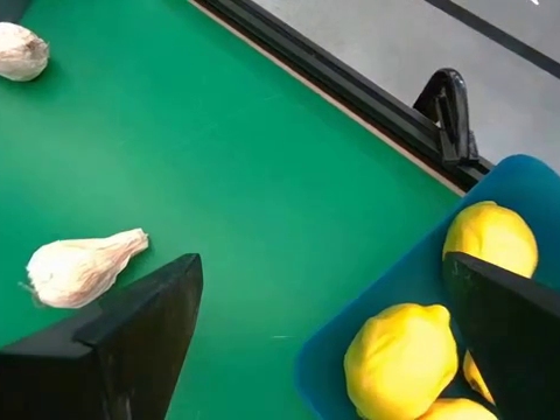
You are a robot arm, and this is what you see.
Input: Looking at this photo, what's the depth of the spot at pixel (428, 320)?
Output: From where the picture was taken, the spot at pixel (428, 320) is about 7.8 inches away.
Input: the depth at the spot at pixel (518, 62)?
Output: The estimated depth of the spot at pixel (518, 62) from the camera is 56.1 inches.
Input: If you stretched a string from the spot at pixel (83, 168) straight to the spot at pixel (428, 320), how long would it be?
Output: The spot at pixel (83, 168) and the spot at pixel (428, 320) sit about 9.9 inches from each other.
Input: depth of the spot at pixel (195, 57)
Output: Seen from the camera, the spot at pixel (195, 57) lies at a depth of 12.5 inches.
